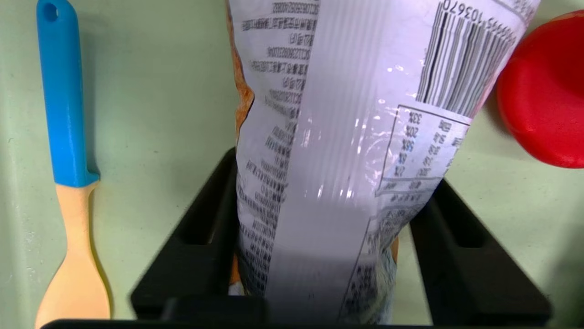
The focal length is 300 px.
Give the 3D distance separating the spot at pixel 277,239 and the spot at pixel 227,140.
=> 7.1 centimetres
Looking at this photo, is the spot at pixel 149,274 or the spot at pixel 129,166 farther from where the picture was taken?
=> the spot at pixel 129,166
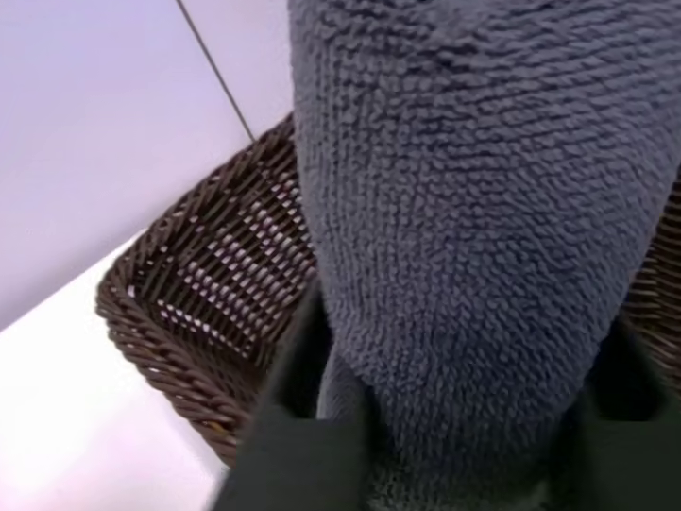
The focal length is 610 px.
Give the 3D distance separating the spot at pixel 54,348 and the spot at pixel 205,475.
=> 21.0 centimetres
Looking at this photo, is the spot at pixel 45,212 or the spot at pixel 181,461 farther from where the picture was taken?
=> the spot at pixel 45,212
